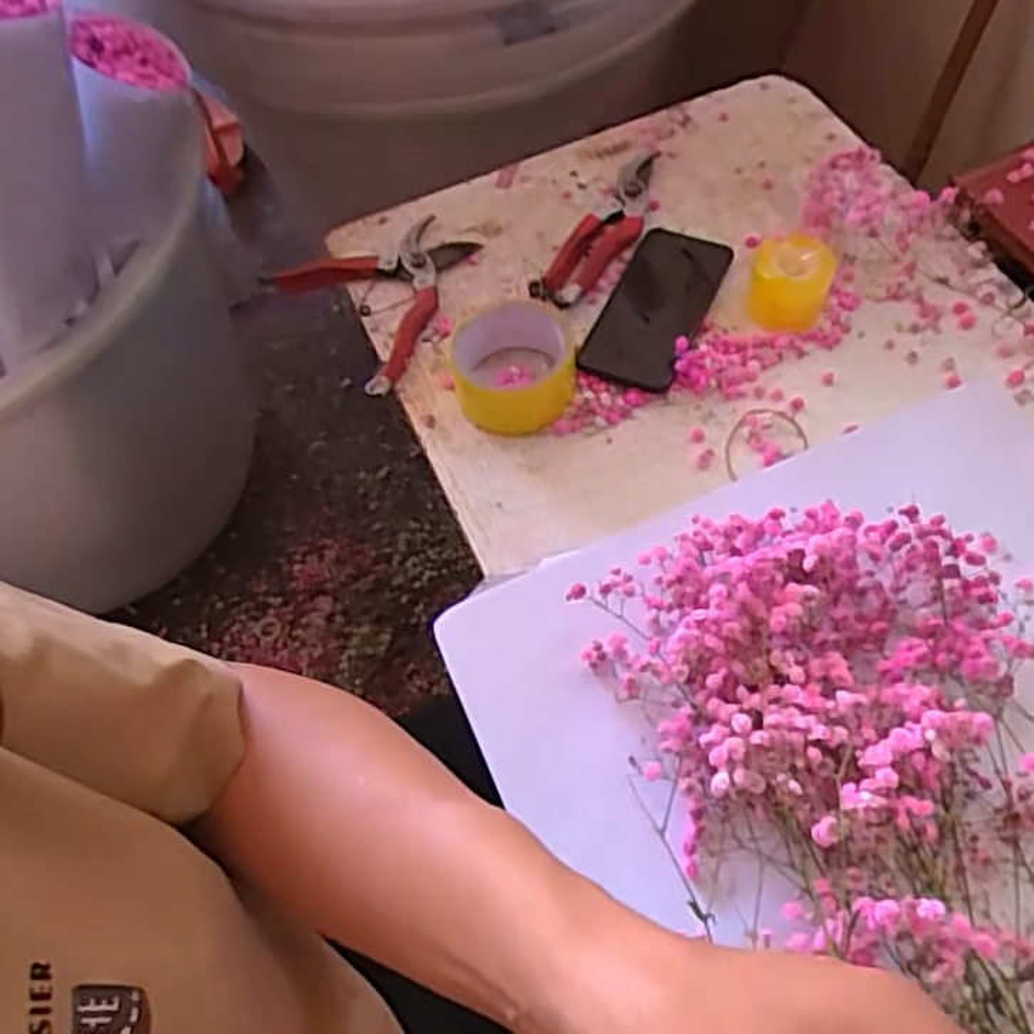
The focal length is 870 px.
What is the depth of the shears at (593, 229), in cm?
72.9
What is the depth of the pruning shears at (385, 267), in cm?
71.1
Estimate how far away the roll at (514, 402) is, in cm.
64.1
